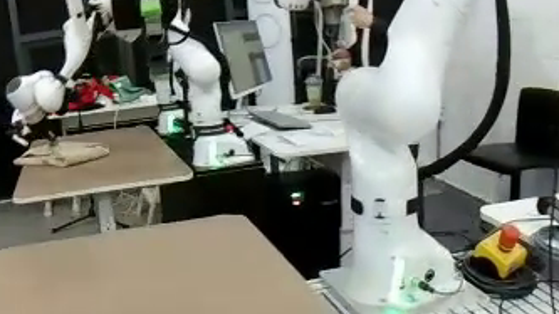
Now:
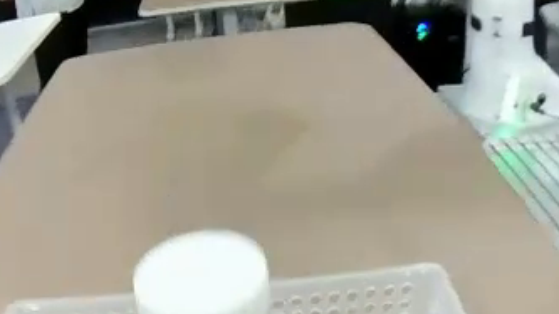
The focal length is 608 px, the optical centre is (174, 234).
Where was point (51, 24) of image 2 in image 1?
out of view
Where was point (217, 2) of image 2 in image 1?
[93, 188]
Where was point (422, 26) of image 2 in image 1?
[296, 194]
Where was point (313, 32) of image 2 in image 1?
[189, 227]
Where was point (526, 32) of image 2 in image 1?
[410, 210]
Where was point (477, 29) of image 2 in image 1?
[359, 212]
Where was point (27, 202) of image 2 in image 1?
out of view
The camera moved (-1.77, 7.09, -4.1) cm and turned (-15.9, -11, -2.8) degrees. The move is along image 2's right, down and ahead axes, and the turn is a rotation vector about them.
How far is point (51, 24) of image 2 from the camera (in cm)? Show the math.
Match in image 1: out of view, so can't triangulate
Depth ≈ 146.5 cm
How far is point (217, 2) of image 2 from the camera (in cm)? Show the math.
Match in image 1: (93, 188)
Lens distortion: too large to triangulate
Depth ≈ 189.8 cm
